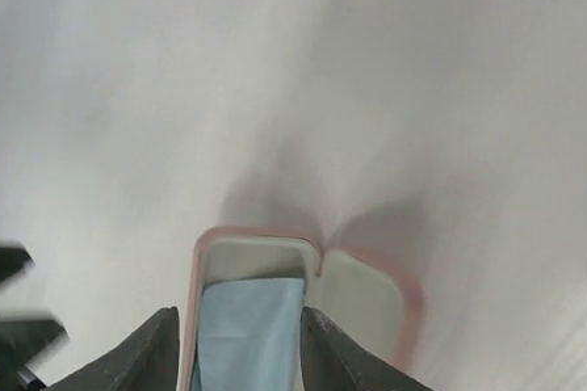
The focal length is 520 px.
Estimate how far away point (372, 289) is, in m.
0.24
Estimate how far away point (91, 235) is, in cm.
37.8
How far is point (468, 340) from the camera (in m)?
0.26
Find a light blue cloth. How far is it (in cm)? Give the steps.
Pixel: (250, 319)
Opposite edges: (192, 378), (291, 389)
Size in pixels = sqrt((291 - 192)^2 + (389 - 378)^2) = 100 px
Real size: about 5.9 cm
Depth = focal length * real size / size in pixels = 520 * 5.9 / 100 = 30.7 cm
